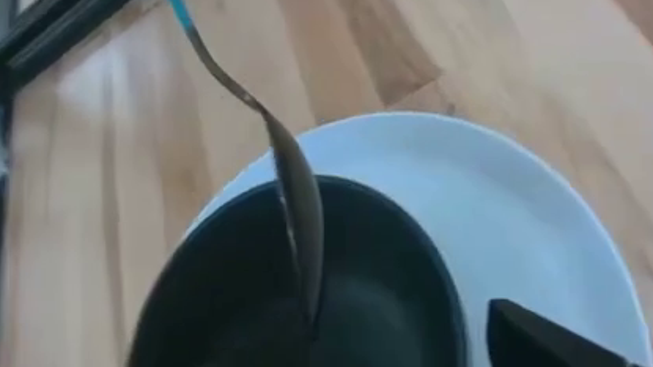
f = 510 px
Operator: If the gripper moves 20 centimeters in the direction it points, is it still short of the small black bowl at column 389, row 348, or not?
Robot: no
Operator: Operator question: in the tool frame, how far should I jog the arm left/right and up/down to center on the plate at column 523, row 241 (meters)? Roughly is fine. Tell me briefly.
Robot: Move 0.07 meters to the right and 0.03 meters down.
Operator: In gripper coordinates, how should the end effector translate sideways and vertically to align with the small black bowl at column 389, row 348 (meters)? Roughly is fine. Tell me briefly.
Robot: Go 0.01 meters to the right and 0.08 meters down.
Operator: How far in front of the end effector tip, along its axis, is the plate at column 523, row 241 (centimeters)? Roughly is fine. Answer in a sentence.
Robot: To be level with the plate at column 523, row 241, the gripper must still advance 12 centimeters.
